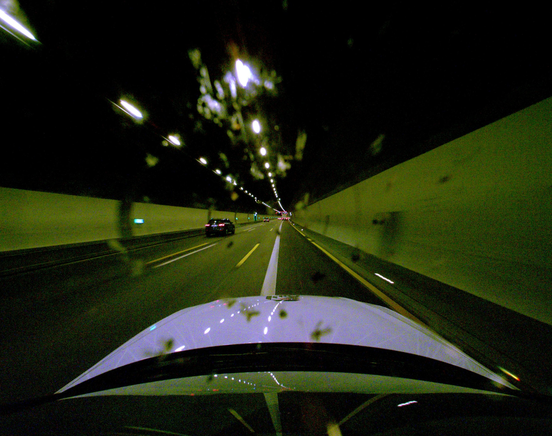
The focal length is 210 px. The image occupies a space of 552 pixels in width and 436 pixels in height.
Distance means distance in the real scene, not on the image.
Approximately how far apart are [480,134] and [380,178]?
3.80 m

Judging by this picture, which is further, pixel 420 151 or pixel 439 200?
pixel 420 151

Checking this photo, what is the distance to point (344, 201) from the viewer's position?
11997 millimetres

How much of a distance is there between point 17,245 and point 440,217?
17.5m

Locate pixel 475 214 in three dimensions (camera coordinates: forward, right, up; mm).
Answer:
(3951, 3736, 40)

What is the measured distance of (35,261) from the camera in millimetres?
6368

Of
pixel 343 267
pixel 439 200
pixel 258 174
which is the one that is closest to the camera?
pixel 439 200

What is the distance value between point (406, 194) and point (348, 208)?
5288 millimetres

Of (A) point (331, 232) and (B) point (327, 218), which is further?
(B) point (327, 218)

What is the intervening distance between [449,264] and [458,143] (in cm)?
243

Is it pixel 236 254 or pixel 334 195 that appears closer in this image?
pixel 236 254

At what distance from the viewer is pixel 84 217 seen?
13.7 metres

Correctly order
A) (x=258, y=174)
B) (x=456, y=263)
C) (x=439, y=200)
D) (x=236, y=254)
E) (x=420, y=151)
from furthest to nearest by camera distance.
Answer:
(x=258, y=174) > (x=236, y=254) > (x=420, y=151) > (x=439, y=200) > (x=456, y=263)

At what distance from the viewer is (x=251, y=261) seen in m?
7.30

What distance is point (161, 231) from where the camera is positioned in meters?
21.9

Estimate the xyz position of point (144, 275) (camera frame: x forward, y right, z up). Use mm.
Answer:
(5600, -3671, -1571)

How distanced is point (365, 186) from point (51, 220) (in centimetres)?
1703

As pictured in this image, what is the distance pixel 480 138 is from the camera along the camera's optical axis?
370 cm

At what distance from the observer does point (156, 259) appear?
8048mm

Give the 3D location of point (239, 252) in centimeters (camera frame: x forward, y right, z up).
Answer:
(941, -184, -159)

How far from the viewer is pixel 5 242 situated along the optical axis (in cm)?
968

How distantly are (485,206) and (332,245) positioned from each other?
701cm

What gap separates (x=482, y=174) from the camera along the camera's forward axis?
379 cm
